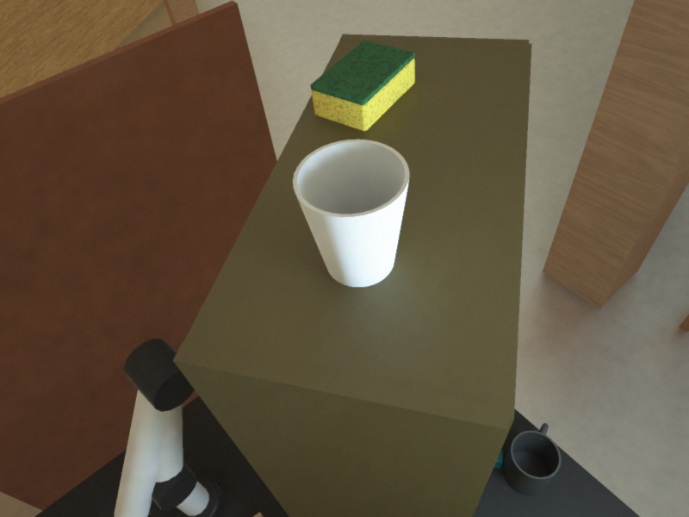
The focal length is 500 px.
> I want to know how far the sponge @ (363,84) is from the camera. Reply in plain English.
Along the camera's viewing axis, the sponge @ (363,84) is 0.521 m out.
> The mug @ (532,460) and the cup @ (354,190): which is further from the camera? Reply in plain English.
Of the mug @ (532,460) and the cup @ (354,190), the more remote from the camera is the mug.
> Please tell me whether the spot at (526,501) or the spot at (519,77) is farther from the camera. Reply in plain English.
From the camera's viewpoint, the farther of the spot at (526,501) and the spot at (519,77) is the spot at (526,501).
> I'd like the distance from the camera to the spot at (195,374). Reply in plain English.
In camera coordinates, the spot at (195,374) has a depth of 0.384 m.
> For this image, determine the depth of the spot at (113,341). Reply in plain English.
From the lens, the spot at (113,341) is about 1.247 m away.
